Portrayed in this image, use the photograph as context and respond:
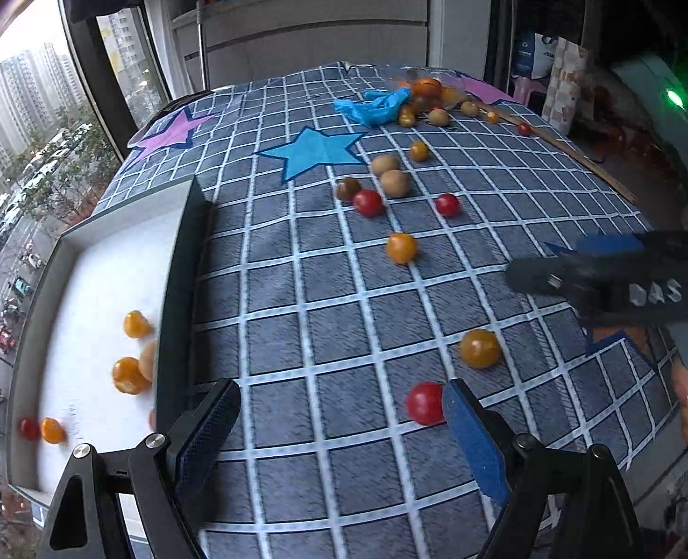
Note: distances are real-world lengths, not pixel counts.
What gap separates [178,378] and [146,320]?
0.193ft

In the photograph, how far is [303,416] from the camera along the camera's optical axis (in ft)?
0.462

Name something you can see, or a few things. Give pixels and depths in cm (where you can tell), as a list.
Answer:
- red tomato [425, 403]: 12.5 cm
- white tray [86, 311]
- blue bag [375, 106]: 34.3 cm
- yellow tomato [480, 348]: 14.0 cm
- grey checked cloth [338, 320]: 17.4 cm

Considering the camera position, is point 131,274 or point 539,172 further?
point 539,172

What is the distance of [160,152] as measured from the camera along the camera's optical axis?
0.366 metres

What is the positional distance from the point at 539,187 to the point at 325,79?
45.9 cm

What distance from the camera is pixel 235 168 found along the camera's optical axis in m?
0.292

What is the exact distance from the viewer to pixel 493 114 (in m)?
0.338

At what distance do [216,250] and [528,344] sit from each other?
0.240 m

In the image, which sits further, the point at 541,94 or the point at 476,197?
the point at 541,94

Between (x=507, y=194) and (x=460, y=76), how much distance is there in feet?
1.574

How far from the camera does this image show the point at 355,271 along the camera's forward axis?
0.196 meters

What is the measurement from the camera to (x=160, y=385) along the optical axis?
0.399 feet

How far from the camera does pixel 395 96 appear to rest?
31.7 cm

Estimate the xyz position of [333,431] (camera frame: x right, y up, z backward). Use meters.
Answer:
(-0.005, -0.079, -0.135)

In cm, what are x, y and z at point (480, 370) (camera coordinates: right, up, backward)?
(8.0, -5.1, -14.8)

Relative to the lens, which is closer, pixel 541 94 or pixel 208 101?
pixel 208 101

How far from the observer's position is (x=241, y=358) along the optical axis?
0.531 ft
